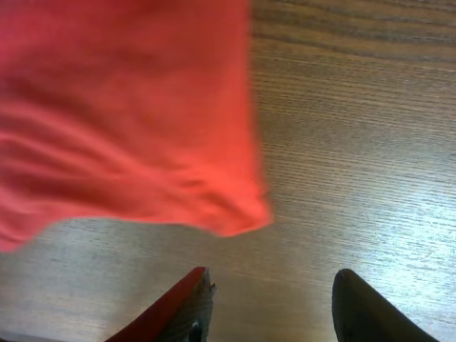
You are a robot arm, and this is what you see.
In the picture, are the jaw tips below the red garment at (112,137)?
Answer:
Yes.
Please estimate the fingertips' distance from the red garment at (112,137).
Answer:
Around 180 millimeters to the red garment at (112,137).
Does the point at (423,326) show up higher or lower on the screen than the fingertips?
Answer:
In the photo, the point at (423,326) appears lower than the fingertips.
